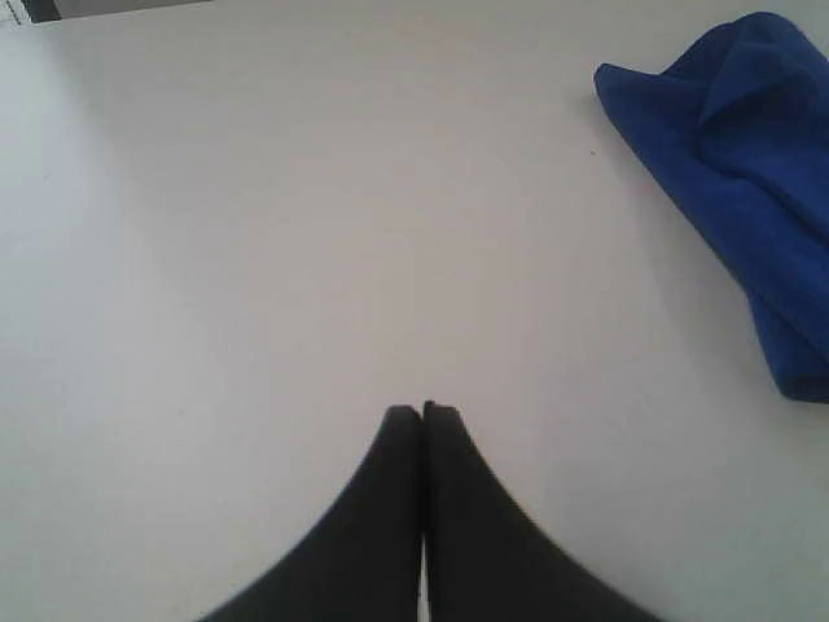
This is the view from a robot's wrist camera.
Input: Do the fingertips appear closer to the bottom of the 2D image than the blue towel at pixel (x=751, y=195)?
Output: yes
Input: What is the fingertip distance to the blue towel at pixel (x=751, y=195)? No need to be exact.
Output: 28 centimeters
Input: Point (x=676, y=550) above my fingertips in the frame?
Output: no
